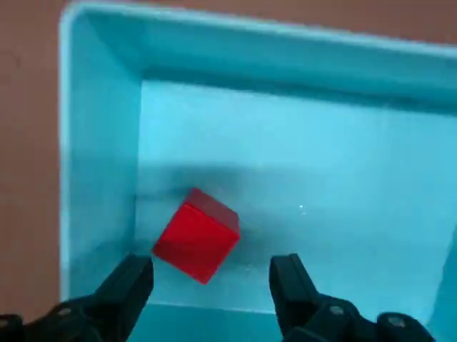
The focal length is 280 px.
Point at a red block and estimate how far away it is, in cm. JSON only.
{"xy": [196, 234], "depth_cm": 19.8}
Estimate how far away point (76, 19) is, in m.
0.128
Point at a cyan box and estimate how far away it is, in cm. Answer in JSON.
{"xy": [321, 164], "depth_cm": 24.3}
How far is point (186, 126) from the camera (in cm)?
23.3
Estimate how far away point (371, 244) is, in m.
0.260
